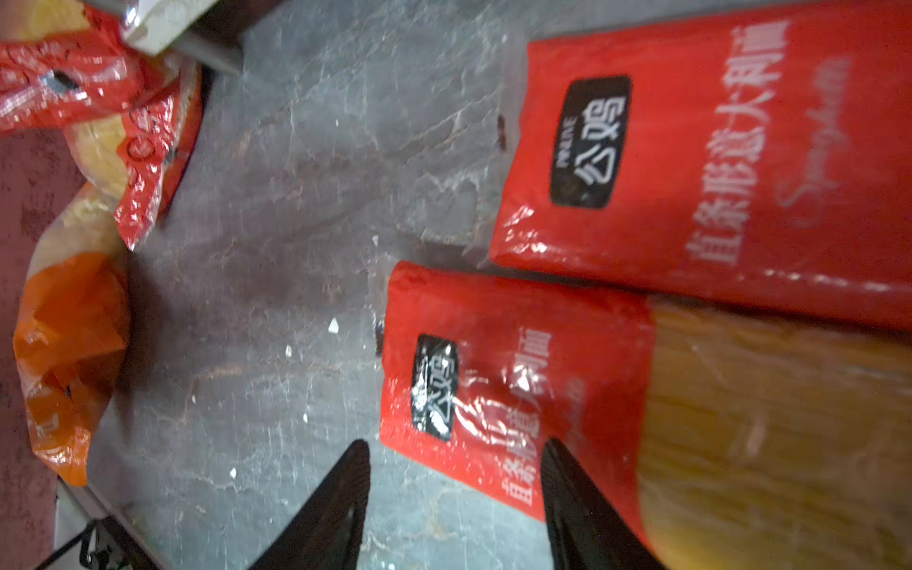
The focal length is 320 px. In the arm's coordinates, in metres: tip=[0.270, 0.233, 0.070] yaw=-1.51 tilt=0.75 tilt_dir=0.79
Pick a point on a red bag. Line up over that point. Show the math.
Red bag: pixel (710, 173)
Spot straight below the gripper: (491, 424)
Gap right in the picture ≈ 0.068 m
Gap up in the picture ≈ 0.078 m
Picture right, in the arm's axes = (cos(yaw), sin(yaw)) = (cos(-1.51), sin(-1.51)) = (0.061, -0.998)
Picture up, in the arm's axes = (-sin(yaw), cos(yaw)) = (0.998, 0.061)
Move = gap right × picture right + gap up × picture up = 0.068 × (0.061, -0.998) + 0.078 × (0.998, 0.061) = (0.082, -0.063) m
Target = tip + move = (0.270, 0.233) + (0.082, -0.063) = (0.352, 0.170) m
Length of the move = √(0.082² + (-0.063)²) = 0.103 m
Already lined up (within 0.02 m)? 0.103 ≥ 0.02, so no
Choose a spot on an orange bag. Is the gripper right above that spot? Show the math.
Orange bag: pixel (71, 337)
Spot straight below the gripper: (491, 424)
Gap right in the picture ≈ -0.367 m
Gap up in the picture ≈ 0.014 m
Picture right, in the arm's axes = (cos(yaw), sin(yaw)) = (cos(-1.51), sin(-1.51)) = (0.061, -0.998)
Picture up, in the arm's axes = (-sin(yaw), cos(yaw)) = (0.998, 0.061)
Move = gap right × picture right + gap up × picture up = -0.367 × (0.061, -0.998) + 0.014 × (0.998, 0.061) = (-0.008, 0.367) m
Target = tip + move = (0.270, 0.233) + (-0.008, 0.367) = (0.262, 0.600) m
Length of the move = √((-0.008)² + 0.367²) = 0.367 m
Lined up (within 0.02 m)? 0.367 ≥ 0.02, so no
